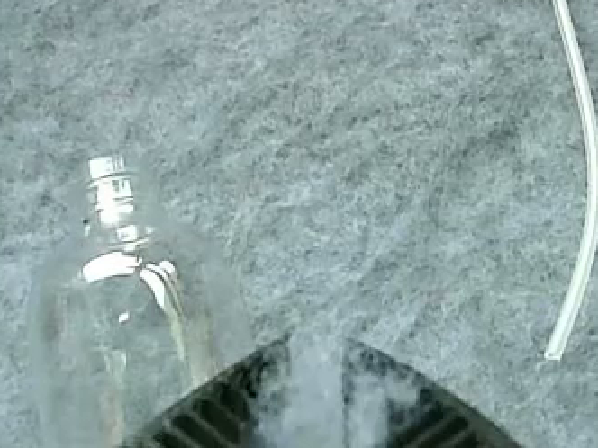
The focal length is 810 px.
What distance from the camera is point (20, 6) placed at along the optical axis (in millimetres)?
229

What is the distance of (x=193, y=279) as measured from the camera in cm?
18.7

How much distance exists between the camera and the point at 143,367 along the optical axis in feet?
0.59

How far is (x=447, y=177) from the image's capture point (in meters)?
0.18

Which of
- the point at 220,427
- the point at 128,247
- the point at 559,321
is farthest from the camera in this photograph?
the point at 128,247

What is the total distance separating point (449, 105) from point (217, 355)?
79 millimetres

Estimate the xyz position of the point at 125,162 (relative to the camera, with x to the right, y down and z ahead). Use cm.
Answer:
(-4.3, -1.5, 20.3)

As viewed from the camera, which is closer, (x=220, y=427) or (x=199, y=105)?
(x=220, y=427)

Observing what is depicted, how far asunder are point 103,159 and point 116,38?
3.6cm

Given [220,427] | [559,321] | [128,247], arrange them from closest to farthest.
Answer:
1. [220,427]
2. [559,321]
3. [128,247]

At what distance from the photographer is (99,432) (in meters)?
0.18

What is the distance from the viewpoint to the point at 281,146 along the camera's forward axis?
0.20m

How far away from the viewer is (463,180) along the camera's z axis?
0.18 m

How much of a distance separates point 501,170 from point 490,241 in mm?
18

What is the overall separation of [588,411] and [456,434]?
0.06m

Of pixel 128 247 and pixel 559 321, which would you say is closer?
pixel 559 321

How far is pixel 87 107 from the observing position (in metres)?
0.21

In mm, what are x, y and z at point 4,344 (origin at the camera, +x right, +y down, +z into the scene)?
(-67, 28, 189)

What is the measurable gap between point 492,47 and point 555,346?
0.246 ft

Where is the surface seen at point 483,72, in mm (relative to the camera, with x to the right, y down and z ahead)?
(44, -36, 194)

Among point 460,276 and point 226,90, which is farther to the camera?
point 226,90

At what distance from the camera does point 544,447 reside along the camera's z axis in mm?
159

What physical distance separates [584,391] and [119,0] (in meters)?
0.15
